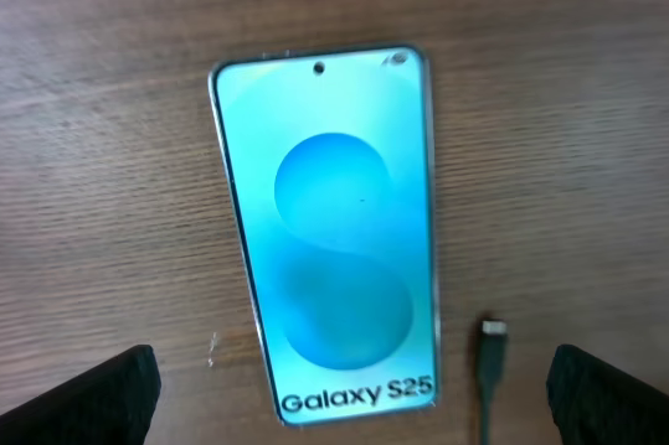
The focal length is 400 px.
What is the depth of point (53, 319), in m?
0.153
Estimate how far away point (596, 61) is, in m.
0.148
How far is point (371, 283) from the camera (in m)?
0.155
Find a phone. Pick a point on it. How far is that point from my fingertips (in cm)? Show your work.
Where the fingertips would meet: pixel (352, 366), depth: about 9.5 cm
Phone: pixel (322, 113), depth: about 13.3 cm
Forward = object depth - fingertip depth = 13.3 - 9.5 = 3.8 cm
Right of the fingertips: about -1.1 cm
Down from the fingertips: about -7.1 cm
Distance = sqrt(forward^2 + right^2 + down^2) = sqrt(3.8^2 + (-1.1)^2 + (-7.1)^2) = 8.1 cm
